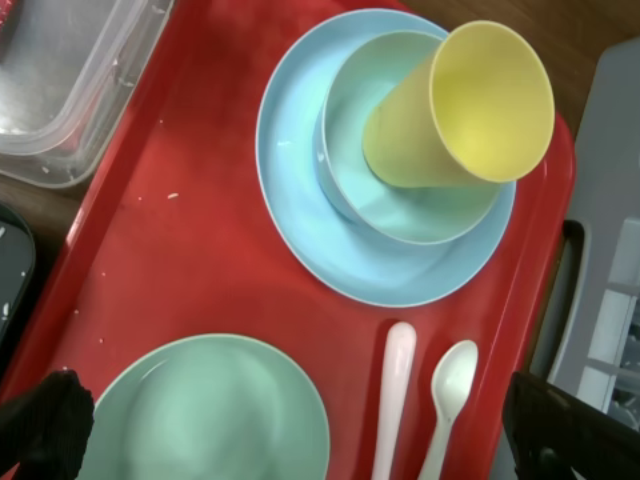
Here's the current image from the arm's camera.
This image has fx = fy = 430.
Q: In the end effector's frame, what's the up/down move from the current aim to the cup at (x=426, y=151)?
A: up 0.020 m
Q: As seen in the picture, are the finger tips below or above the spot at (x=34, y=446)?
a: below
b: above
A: b: above
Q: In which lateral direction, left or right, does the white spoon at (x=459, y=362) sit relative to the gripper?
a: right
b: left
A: a: right
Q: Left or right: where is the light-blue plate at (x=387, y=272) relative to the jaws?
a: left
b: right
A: b: right
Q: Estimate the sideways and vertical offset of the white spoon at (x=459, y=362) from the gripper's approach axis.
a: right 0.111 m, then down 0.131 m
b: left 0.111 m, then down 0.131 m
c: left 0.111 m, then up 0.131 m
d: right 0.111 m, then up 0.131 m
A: a: right 0.111 m, then down 0.131 m
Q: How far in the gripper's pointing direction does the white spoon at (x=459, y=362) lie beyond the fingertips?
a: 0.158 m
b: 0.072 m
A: a: 0.158 m
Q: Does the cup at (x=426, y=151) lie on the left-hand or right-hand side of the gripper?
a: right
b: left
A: a: right
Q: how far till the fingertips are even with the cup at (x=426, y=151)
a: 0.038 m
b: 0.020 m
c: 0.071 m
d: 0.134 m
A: d: 0.134 m
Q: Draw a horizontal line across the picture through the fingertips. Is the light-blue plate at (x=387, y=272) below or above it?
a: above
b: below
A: a: above
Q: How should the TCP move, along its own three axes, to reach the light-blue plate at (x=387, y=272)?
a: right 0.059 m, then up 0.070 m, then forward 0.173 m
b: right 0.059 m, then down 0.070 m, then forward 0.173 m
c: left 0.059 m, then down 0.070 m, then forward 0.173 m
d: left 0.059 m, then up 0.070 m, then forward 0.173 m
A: b: right 0.059 m, then down 0.070 m, then forward 0.173 m
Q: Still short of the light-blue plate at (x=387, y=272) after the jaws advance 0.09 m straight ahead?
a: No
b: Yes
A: b: Yes
